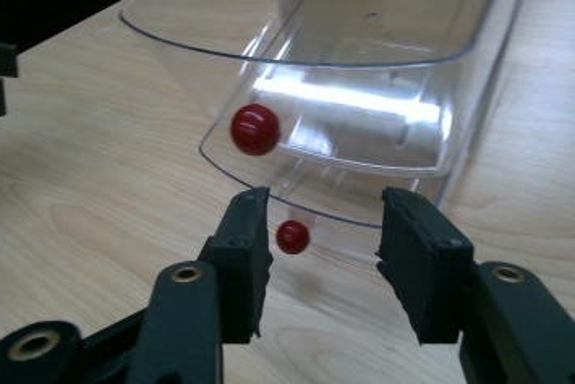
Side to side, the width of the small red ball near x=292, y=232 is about 16 mm.
